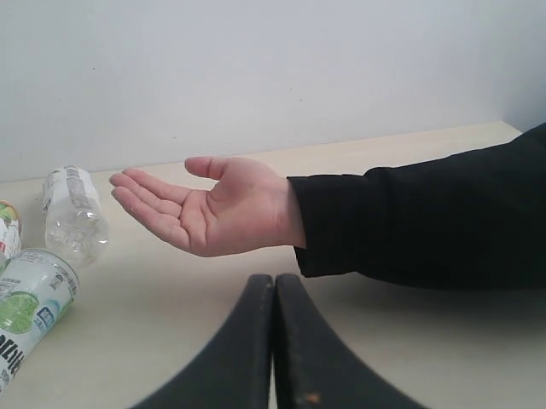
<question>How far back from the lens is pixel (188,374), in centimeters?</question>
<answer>7.0 cm</answer>
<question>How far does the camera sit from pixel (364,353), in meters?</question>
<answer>0.334 m</answer>
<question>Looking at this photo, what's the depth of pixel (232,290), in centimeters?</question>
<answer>40.6 cm</answer>
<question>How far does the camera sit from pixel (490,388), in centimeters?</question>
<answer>30.2 cm</answer>
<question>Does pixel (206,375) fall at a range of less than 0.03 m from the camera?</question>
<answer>no</answer>
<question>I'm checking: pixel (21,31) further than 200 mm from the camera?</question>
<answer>yes</answer>
